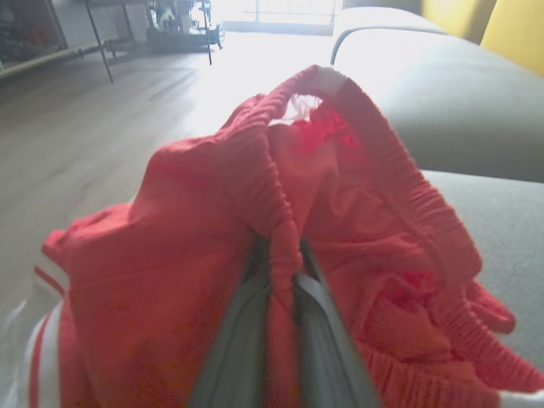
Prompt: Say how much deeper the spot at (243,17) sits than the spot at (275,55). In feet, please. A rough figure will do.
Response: 3 ft.

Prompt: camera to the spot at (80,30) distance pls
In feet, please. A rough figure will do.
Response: 6 ft.

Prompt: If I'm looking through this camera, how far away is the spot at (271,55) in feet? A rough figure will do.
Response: 8 ft.

